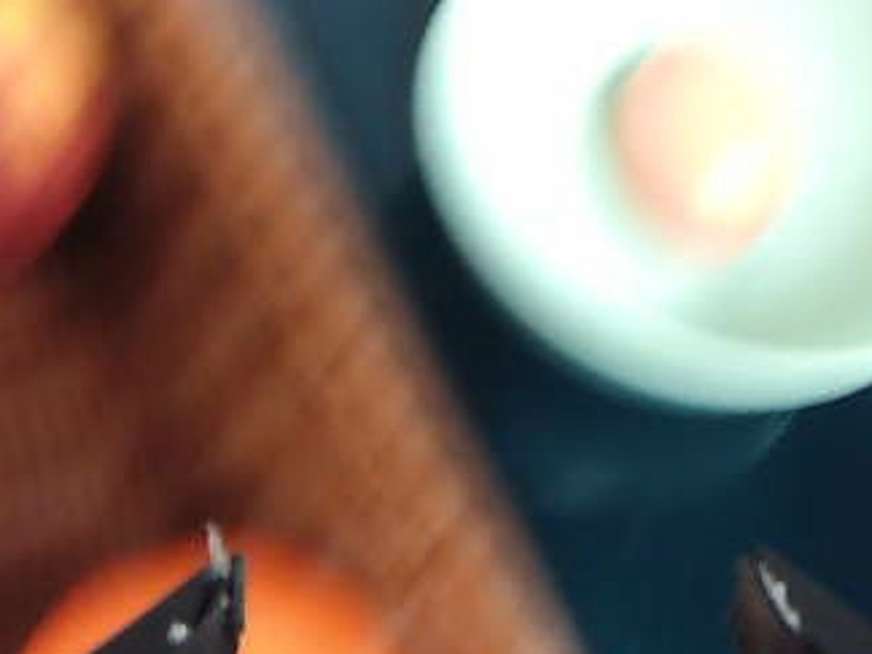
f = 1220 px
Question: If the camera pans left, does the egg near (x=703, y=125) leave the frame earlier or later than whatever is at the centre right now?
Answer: earlier

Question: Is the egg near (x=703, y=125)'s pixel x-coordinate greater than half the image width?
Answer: yes

